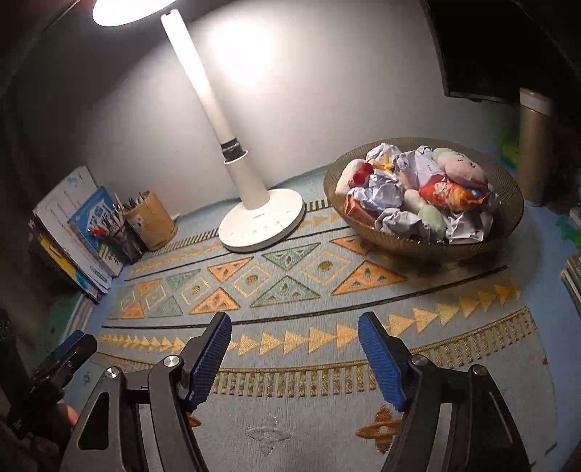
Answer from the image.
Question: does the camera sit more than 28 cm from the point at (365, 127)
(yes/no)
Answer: yes

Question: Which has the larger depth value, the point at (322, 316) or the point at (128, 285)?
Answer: the point at (128, 285)

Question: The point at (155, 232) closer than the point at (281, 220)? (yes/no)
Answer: no

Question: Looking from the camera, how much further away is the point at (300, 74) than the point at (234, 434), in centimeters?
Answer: about 12.9 cm

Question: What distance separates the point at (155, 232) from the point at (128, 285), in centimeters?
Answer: about 13.9 cm

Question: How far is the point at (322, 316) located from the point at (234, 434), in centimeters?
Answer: about 15.7 cm

